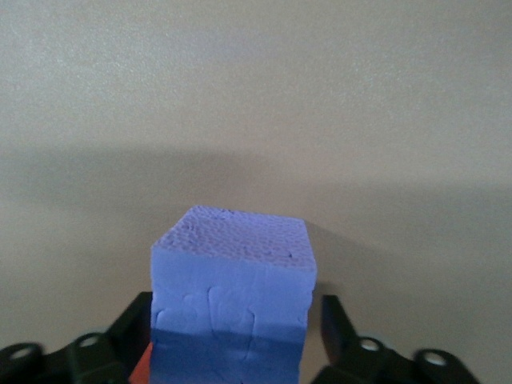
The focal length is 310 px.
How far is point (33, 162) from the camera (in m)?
0.162
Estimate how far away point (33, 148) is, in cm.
16.0
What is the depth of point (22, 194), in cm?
16.6
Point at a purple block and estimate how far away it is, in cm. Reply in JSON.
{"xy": [234, 272], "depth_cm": 10.4}
